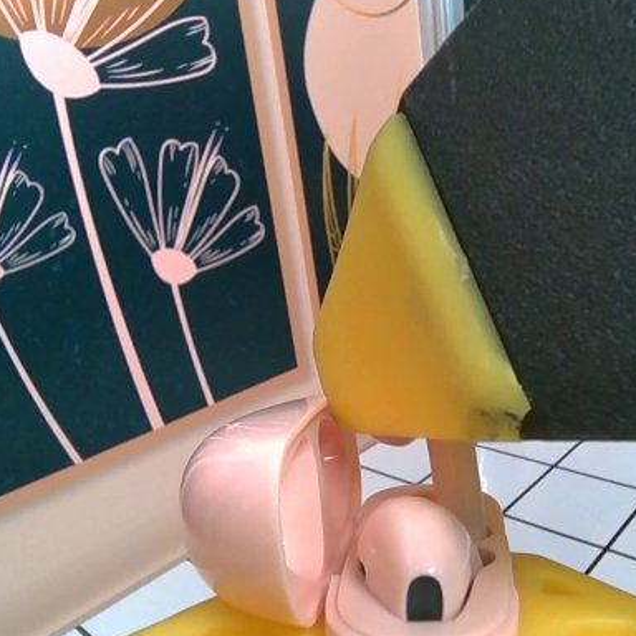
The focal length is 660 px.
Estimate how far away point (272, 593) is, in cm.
6.5
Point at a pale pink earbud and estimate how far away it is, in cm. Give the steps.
Pixel: (419, 558)
Endpoints: (369, 511), (463, 605)
Span in pixels = √((463 - 369)² + (605 - 511)²) = 133 px
Real span ≈ 1.4 cm
Depth = focal length · real span / span in pixels = 660 · 1.4 / 133 = 6.9 cm
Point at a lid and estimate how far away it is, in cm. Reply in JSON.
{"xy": [272, 484], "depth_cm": 6.6}
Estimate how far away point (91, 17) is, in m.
0.49
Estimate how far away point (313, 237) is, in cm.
68.5
